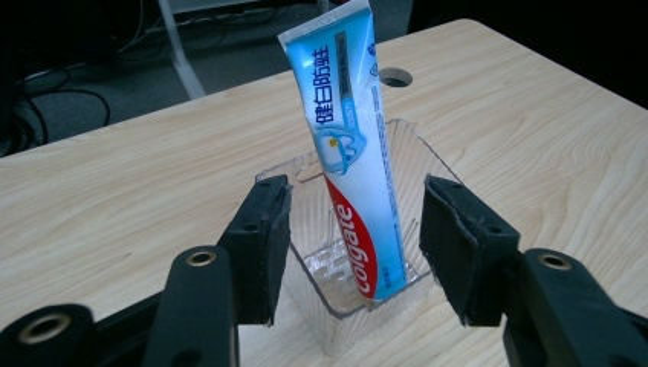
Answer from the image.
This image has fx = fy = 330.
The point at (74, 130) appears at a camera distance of forty-nine inches.
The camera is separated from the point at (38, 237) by eleven inches.
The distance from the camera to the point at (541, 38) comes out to thirty-one inches.
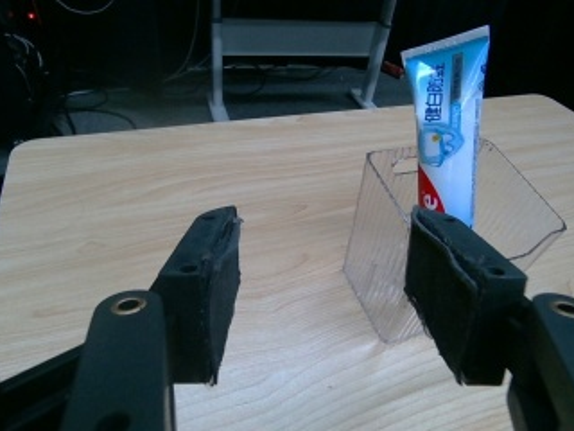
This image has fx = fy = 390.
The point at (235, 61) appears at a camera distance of seventy-eight inches.
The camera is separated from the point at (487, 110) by twenty-three inches.
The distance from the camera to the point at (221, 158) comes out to seventeen inches.
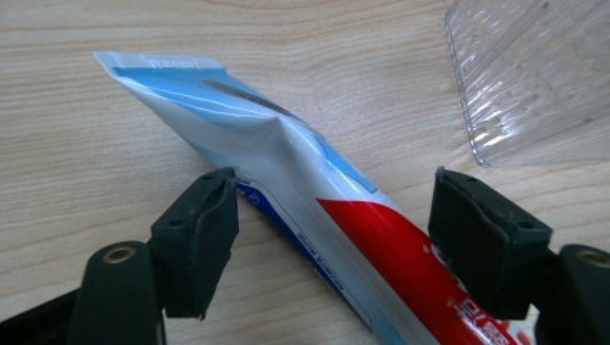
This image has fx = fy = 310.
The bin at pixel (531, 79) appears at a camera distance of four inches.
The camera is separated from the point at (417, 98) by five inches.
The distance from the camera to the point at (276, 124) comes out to three inches.
